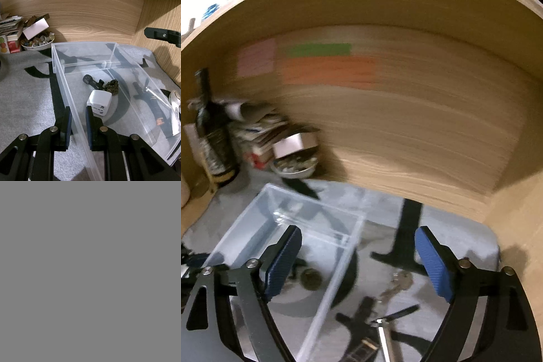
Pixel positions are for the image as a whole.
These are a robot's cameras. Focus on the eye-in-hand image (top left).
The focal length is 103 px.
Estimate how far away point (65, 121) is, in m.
0.088
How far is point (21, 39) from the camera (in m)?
0.252
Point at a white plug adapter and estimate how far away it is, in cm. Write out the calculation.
Pixel: (99, 102)
Opposite edges: (88, 98), (109, 106)
Apparent size = √((109 − 88)² + (106 − 98)²) = 22 px
True size ≈ 3.6 cm
Depth = focal length × true size / apparent size = 103 × 3.6 / 22 = 16.9 cm
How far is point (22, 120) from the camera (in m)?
0.153
